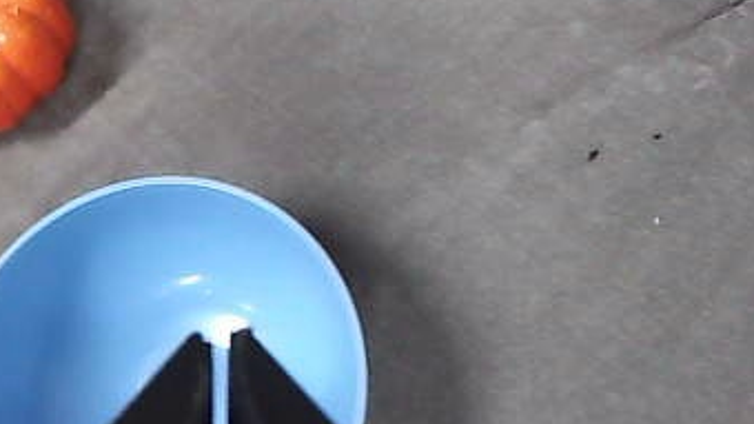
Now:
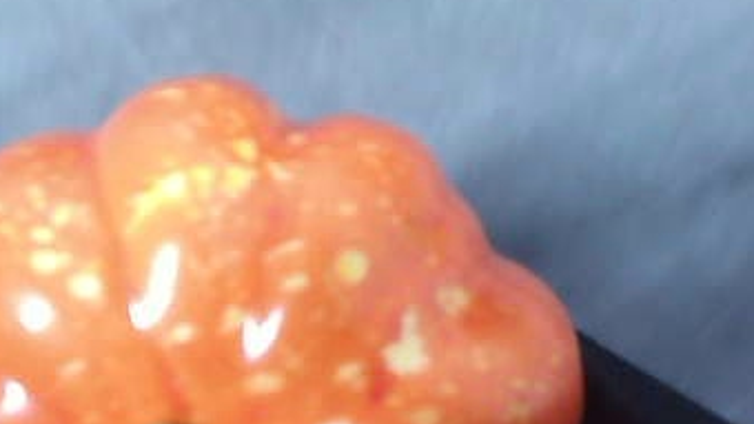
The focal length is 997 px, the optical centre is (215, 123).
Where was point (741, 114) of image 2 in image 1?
[537, 73]
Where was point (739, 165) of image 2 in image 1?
[543, 105]
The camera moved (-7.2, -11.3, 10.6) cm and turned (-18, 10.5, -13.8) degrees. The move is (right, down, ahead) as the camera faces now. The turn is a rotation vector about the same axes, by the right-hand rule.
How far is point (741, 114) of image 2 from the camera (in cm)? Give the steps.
Same point in image 1: (537, 73)
Lens distortion: small
Corrected for the turn = (537, 73) rotated by (18, -10.5, 13.8) degrees = (398, -185)
Parallax in x = 398 − 741 = -343 px
Pixels from centre = 398 − 215 = 183 px
Depth = (focal length × move right − pixels from centre × move ahead) ÷ parallax = (997 × (-7.2) − 183 × 10.6) ÷ (-343) = (-7178.4 − 1939.8) ÷ (-343) = -9118.2 ÷ (-343) = 26.6 cm
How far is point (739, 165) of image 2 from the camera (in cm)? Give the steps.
Same point in image 1: (543, 105)
Lens distortion: small
Corrected for the turn = (543, 105) rotated by (18, -10.5, 13.8) degrees = (393, -151)
Parallax in x = 393 − 739 = -346 px
Pixels from centre = 393 − 215 = 178 px
Depth = (focal length × move right − pixels from centre × move ahead) ÷ parallax = (997 × (-7.2) − 178 × 10.6) ÷ (-346) = (-7178.4 − 1886.8) ÷ (-346) = -9065.2 ÷ (-346) = 26.2 cm
